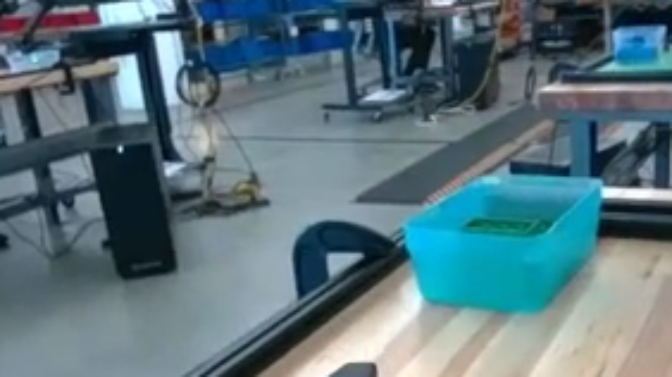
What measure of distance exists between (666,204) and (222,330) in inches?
88.07

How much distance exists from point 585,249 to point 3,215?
11.936 feet

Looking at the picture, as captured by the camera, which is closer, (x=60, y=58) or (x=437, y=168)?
(x=60, y=58)

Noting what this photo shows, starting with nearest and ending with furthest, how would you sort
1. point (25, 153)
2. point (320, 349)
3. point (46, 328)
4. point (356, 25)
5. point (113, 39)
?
point (320, 349) < point (46, 328) < point (25, 153) < point (113, 39) < point (356, 25)

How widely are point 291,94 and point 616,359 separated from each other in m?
6.362

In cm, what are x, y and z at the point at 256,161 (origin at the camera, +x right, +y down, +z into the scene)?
(-51.4, -17.2, 544.4)

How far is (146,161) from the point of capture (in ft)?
11.590

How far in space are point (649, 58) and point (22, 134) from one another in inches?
115.14

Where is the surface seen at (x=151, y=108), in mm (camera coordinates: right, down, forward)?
(-1035, -444, 4765)

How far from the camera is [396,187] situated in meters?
4.433

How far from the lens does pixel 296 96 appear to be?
6.750 meters

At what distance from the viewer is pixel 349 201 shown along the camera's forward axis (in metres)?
4.296

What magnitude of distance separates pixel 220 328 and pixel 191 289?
0.465m

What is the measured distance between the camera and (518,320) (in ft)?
1.928

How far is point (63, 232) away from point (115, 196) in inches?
35.10

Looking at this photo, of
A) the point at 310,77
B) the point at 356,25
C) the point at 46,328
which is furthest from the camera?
the point at 310,77

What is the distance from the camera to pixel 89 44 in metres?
4.474

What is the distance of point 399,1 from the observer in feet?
17.941

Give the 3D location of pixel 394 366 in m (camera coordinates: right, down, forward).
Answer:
(0.042, 0.127, 0.545)

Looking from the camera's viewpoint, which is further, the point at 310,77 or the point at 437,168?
the point at 310,77

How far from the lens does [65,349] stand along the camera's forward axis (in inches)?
111.60

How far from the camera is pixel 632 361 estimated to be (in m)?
0.498
